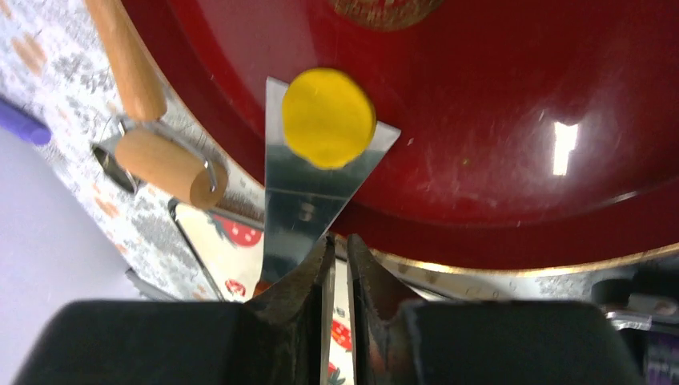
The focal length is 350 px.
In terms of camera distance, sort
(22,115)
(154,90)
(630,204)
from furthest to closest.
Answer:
1. (22,115)
2. (154,90)
3. (630,204)

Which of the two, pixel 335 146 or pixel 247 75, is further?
pixel 247 75

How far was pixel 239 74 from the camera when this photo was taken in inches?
8.17

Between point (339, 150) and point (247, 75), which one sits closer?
point (339, 150)

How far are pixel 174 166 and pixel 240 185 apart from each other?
5.3 cm

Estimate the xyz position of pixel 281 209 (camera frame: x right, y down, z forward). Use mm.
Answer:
(-37, 8, 207)

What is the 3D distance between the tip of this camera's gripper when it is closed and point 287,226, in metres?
0.07

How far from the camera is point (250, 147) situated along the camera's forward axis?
222 millimetres

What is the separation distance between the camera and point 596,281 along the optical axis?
0.17 m

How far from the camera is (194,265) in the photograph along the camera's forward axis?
49.3cm

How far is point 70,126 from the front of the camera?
1.387 feet

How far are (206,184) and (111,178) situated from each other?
150 mm

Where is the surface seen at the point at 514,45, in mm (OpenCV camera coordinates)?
(62, -55, 124)

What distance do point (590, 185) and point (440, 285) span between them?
0.374 ft

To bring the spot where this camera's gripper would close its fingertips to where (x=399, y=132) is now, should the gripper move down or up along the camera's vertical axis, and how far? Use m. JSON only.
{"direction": "up", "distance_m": 0.049}

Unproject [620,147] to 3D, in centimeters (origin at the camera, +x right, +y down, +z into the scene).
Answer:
(10.1, -1.8, 12.4)

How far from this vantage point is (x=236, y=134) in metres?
0.22

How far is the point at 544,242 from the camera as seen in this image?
0.505 ft

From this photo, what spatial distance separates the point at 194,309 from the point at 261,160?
0.641 feet

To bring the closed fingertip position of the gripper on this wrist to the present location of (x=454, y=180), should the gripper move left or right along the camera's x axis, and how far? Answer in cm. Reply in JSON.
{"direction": "right", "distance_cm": 5.6}

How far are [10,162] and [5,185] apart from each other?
1.66 inches

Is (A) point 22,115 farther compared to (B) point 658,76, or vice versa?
(A) point 22,115

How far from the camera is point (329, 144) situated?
17.7cm

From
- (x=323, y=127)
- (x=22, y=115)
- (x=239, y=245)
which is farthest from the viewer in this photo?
(x=22, y=115)

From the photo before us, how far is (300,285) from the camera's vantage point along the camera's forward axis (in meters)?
0.09

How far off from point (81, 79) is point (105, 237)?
555 mm

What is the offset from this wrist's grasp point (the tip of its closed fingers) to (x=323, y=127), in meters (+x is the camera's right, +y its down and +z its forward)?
(-0.009, -0.052, 0.024)
